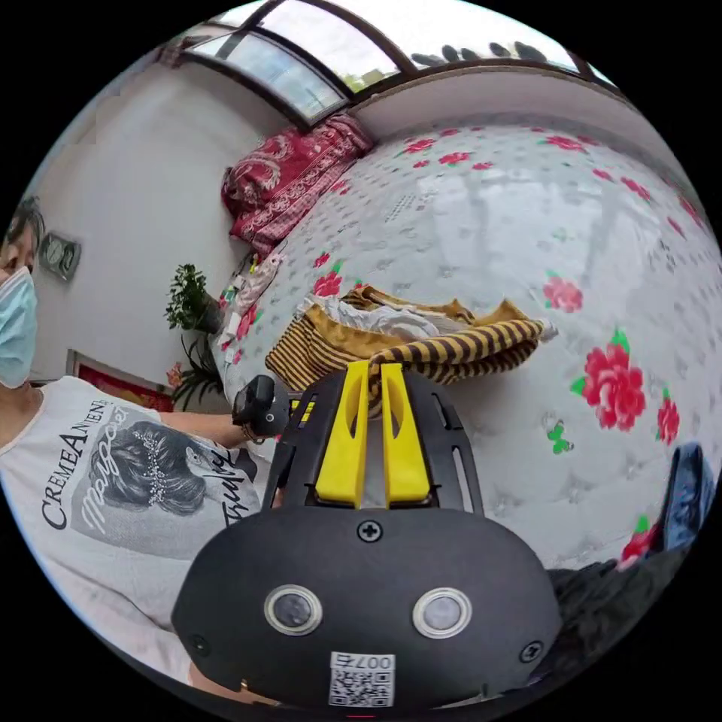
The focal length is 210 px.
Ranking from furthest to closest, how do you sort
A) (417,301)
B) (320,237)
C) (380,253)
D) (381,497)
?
(320,237) → (380,253) → (417,301) → (381,497)

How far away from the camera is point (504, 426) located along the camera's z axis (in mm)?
245

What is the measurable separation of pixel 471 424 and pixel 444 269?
29.8 cm

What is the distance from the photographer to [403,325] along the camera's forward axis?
1.085 feet

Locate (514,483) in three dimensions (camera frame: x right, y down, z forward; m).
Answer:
(0.201, 0.152, 0.212)

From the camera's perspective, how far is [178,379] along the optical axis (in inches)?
39.75

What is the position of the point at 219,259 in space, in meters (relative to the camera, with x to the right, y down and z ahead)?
(-0.987, -0.755, 1.134)

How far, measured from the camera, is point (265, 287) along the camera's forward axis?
808 mm

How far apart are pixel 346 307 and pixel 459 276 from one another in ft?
0.770

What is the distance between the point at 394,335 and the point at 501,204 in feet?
1.417

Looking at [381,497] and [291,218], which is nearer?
[381,497]

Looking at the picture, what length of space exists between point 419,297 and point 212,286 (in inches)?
57.86

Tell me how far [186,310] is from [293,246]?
634 mm

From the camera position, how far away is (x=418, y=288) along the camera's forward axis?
396 millimetres

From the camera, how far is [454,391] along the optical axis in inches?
11.86

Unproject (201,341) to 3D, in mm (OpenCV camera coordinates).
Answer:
(-1067, -189, 1135)

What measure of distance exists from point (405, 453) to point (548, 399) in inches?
11.18

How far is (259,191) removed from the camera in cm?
81.4

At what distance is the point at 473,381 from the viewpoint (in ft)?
0.949

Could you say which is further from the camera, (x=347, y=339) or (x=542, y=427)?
(x=347, y=339)

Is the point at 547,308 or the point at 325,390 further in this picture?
the point at 547,308

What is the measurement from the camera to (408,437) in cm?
7.5

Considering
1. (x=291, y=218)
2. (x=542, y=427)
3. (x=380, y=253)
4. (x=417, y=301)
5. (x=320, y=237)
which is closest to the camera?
(x=542, y=427)
